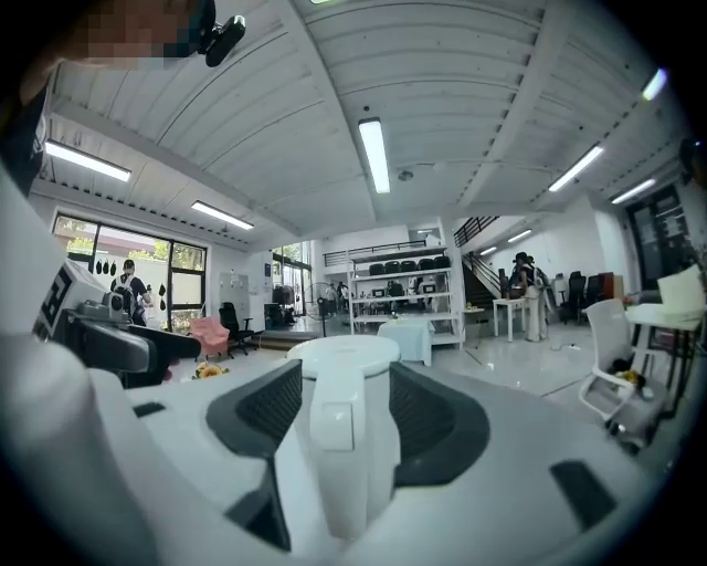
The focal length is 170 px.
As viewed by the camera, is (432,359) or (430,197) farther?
(430,197)

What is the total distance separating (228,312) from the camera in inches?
134.77

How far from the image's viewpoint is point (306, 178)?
2.191m

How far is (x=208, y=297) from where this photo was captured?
11.080 ft

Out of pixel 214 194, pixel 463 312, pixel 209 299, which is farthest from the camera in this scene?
pixel 209 299

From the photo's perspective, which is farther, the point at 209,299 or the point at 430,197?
the point at 209,299

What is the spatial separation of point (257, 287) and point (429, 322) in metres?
4.607

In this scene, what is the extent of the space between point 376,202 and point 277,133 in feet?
6.974

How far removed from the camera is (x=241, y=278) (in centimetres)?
402.9

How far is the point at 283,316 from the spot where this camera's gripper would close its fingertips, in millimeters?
5298

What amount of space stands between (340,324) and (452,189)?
4.039 m

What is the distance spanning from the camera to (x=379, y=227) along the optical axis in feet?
11.491

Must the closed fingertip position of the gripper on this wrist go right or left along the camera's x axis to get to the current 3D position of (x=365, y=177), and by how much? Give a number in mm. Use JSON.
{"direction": "right", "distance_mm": 267}

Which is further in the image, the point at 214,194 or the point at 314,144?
the point at 214,194

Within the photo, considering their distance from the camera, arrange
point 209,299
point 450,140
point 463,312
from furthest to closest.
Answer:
point 209,299 > point 463,312 > point 450,140

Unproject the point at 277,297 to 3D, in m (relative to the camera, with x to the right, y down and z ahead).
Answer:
(-2.125, 0.481, 4.983)

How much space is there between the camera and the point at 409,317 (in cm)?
236.8

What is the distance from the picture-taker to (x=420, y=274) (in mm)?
2904

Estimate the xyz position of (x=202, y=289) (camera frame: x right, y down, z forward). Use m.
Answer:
(-3.589, 0.164, 3.429)

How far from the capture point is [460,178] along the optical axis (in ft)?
7.167

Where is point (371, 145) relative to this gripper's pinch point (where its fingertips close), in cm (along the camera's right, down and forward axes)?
(25.4, -137.1, 122.3)

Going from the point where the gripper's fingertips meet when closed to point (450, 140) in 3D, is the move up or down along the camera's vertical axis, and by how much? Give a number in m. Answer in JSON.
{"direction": "up", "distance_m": 1.806}

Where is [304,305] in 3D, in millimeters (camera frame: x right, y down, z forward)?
(-1365, 758, 5347)

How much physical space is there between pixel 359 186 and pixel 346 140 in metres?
1.066

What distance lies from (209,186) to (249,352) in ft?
10.830

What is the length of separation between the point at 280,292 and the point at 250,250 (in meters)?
1.549

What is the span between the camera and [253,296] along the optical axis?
4283 mm
